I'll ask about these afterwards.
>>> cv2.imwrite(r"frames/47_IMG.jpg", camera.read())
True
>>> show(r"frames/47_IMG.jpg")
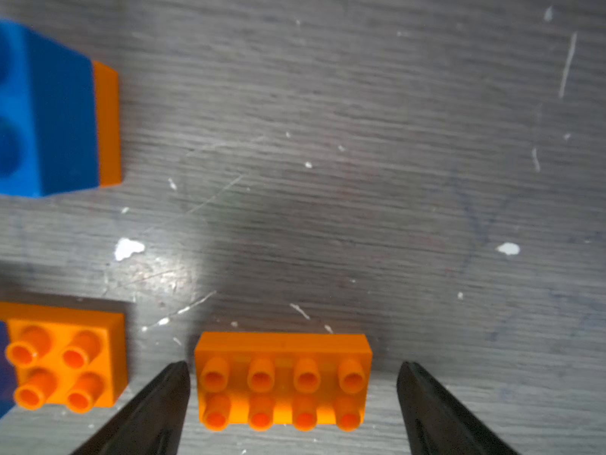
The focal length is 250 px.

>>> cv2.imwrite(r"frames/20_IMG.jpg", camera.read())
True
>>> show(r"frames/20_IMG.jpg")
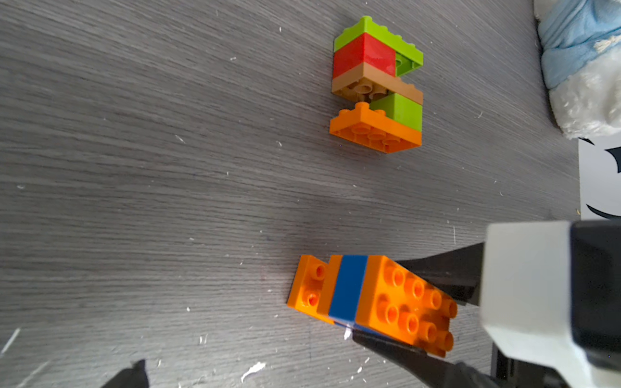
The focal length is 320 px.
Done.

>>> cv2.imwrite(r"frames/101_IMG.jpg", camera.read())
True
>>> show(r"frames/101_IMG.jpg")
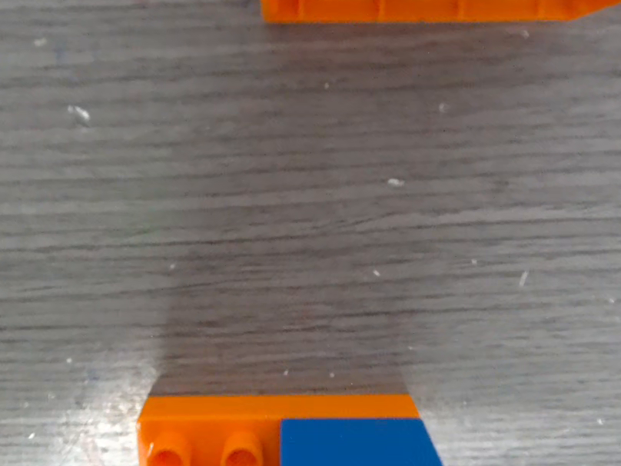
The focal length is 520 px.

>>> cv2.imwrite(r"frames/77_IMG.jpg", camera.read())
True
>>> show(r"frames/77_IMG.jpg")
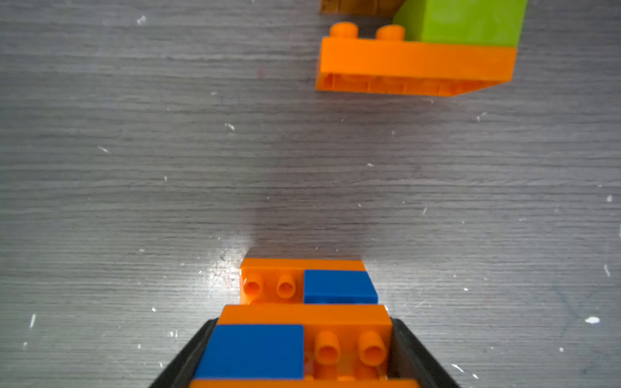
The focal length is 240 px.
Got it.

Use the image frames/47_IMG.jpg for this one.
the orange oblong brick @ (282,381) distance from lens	3.5 inches
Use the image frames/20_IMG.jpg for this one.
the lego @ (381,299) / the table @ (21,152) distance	6.5 inches
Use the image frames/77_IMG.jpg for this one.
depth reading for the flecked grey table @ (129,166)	4.5 inches
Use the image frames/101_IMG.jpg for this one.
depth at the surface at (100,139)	4.3 inches
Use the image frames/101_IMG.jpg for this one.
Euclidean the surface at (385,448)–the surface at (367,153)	2.2 inches
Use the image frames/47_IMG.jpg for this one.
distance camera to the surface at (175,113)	3.0 inches
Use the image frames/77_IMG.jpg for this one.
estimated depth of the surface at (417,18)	3.1 inches
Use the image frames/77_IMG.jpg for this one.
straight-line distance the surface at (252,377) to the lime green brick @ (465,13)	4.7 inches
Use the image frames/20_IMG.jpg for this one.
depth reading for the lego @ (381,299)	5.9 inches
